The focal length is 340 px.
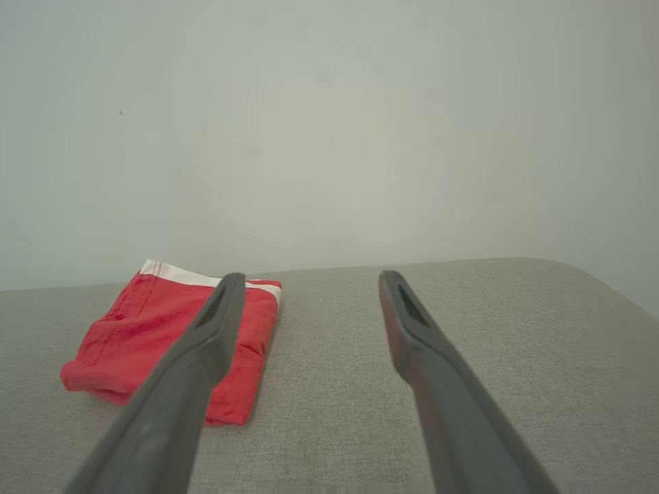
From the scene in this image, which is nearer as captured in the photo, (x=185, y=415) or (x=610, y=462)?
(x=185, y=415)

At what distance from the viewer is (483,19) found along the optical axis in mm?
501

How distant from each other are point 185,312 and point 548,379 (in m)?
0.312

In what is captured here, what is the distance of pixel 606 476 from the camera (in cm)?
18.6

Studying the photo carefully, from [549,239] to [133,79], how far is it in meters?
0.758

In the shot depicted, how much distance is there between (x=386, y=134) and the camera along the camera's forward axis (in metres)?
0.558

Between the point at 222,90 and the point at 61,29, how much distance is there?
26.9 cm

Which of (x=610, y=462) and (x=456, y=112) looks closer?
(x=610, y=462)

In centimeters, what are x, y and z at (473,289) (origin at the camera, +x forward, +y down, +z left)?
(38.6, 4.9, -16.6)

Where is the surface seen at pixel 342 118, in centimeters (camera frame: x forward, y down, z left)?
(55.3, -20.6, -2.1)

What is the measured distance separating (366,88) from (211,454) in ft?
1.712

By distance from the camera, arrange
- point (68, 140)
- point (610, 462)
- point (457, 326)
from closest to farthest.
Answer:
point (610, 462) < point (457, 326) < point (68, 140)

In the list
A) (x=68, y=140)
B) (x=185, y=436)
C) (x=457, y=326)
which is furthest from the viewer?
(x=68, y=140)

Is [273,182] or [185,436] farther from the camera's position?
[273,182]

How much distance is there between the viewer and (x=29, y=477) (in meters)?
0.205

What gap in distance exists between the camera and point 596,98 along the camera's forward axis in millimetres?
527

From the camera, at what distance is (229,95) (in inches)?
21.51

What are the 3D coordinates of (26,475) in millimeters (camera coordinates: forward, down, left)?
(207, 158, 211)

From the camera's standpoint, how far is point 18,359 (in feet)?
1.040

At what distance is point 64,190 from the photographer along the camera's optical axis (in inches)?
23.88

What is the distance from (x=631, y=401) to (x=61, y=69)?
0.831 m

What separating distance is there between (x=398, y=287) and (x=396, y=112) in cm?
50.6

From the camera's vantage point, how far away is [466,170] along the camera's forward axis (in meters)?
0.572
